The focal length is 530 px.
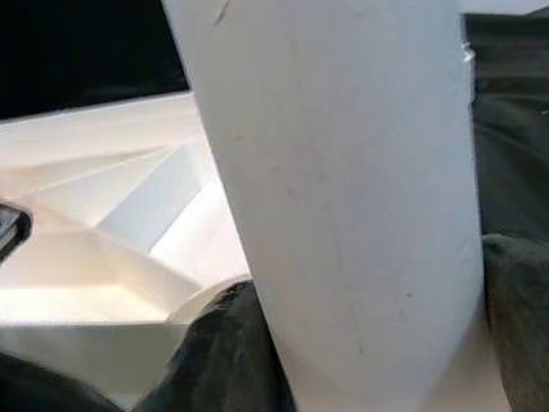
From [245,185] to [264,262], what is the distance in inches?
0.45

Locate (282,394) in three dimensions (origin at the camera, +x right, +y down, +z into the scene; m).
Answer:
(0.001, 0.030, 0.083)

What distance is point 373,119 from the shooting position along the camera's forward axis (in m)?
0.062

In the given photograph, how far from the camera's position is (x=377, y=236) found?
0.217 ft

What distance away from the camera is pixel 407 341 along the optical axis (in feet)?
0.237

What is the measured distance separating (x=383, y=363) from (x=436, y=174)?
28 mm

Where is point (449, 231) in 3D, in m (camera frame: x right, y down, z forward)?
(0.023, 0.003, 0.068)

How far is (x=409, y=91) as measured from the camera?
62 mm

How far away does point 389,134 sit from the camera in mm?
62

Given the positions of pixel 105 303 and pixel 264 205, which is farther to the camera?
pixel 105 303

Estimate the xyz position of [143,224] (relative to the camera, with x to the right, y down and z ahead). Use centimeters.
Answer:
(-7.9, 1.2, 32.9)

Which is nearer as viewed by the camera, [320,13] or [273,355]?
[320,13]

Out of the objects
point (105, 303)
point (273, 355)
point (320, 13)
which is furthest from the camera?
point (105, 303)

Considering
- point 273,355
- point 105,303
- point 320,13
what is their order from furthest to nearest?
point 105,303
point 273,355
point 320,13

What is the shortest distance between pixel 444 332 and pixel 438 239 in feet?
0.050

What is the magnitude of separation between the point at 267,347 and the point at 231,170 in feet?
0.092

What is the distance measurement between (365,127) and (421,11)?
0.015m

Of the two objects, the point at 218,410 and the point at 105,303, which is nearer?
the point at 218,410

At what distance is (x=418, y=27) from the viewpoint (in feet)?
0.198

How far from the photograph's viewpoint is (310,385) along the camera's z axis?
3.12 inches

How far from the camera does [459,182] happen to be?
0.067m

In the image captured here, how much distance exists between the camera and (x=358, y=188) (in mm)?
64
